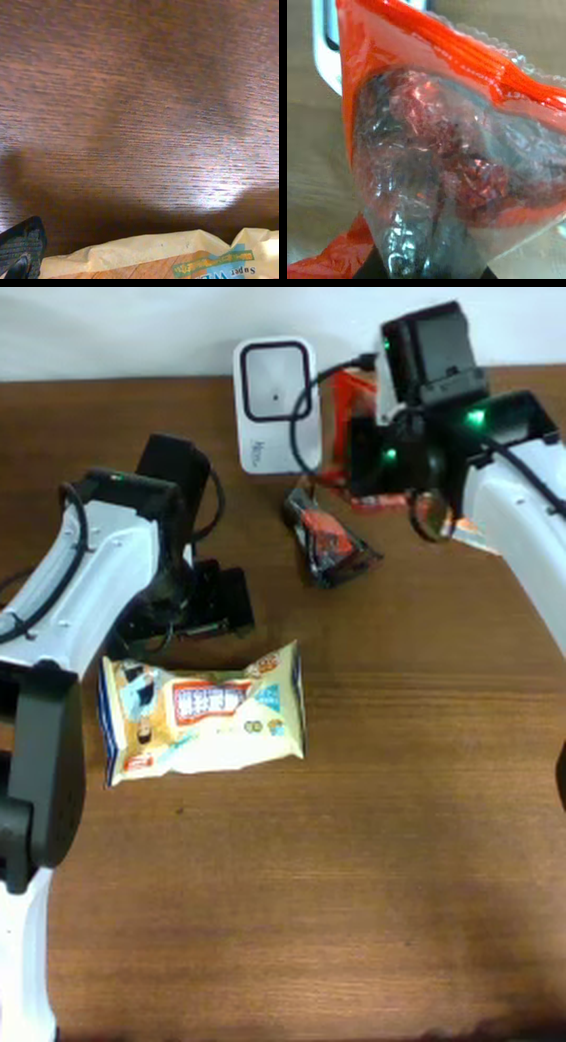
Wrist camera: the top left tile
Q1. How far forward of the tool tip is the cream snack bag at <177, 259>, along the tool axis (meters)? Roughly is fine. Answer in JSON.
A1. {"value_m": 0.01}

